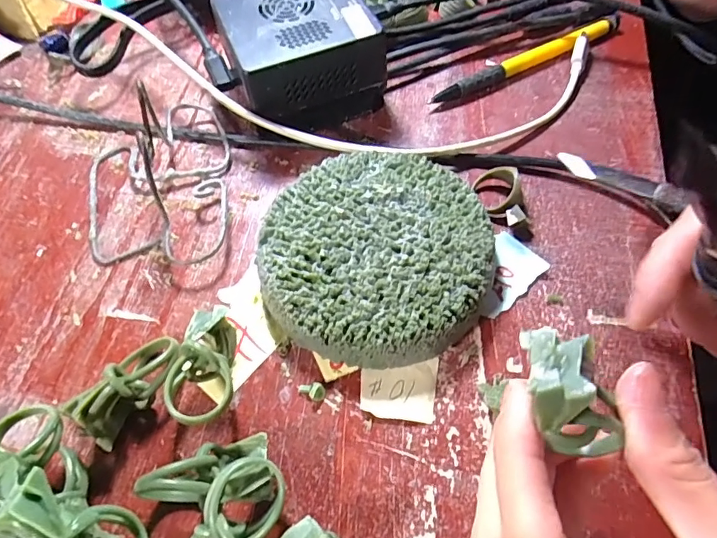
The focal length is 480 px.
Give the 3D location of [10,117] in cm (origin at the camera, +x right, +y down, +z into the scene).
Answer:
(-21.4, -9.3, 29.5)

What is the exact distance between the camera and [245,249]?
0.774 feet

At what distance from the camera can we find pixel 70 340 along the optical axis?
216mm

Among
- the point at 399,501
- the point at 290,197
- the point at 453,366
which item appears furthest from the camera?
the point at 290,197

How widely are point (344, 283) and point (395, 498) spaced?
8.4cm

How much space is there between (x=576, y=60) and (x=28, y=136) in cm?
32.8

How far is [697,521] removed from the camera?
4.48 inches

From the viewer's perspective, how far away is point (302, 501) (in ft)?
0.580

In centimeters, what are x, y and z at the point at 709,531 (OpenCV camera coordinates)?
(8.2, 6.2, 11.2)

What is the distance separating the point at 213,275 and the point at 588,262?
17.7cm

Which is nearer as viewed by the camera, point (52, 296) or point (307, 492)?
point (307, 492)

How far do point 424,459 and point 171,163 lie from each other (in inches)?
8.01

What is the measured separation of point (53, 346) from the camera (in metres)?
0.214

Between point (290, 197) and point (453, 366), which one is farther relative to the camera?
point (290, 197)

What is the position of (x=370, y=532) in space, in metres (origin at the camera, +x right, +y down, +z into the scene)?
(0.004, 0.094, 0.170)

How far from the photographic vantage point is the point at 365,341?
188 millimetres

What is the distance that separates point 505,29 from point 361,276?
0.205m

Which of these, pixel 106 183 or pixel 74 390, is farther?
pixel 106 183

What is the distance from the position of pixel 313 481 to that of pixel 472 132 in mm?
198

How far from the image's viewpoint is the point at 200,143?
0.274 meters

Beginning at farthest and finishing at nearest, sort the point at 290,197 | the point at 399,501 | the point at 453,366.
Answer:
the point at 290,197
the point at 453,366
the point at 399,501

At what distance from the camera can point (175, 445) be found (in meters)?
0.190

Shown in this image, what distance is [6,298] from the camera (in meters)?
0.228
